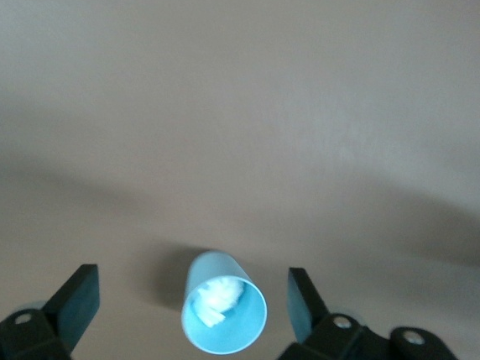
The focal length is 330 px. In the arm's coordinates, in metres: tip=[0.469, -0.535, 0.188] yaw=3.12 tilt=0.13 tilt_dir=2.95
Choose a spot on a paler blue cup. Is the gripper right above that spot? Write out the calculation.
Paler blue cup: at (232, 335)
Where the gripper would land: (181, 200)
Offset right in the picture ≈ 0.047 m
Offset up in the picture ≈ -0.137 m
Picture right, in the arm's axes = (cos(yaw), sin(yaw)) = (cos(3.12), sin(3.12)) = (-1.000, 0.022)
Picture up, in the arm's axes = (-sin(yaw), cos(yaw)) = (-0.022, -1.000)
Move = offset right × picture right + offset up × picture up = 0.047 × (-1.000, 0.022) + (-0.137) × (-0.022, -1.000) = (-0.044, 0.138) m
Goal = tip + move = (0.469, -0.535) + (-0.044, 0.138) = (0.425, -0.397) m
Length of the move = √((-0.044)² + 0.138²) = 0.145 m
Lined up (within 0.02 m)? 0.145 ≥ 0.02, so no
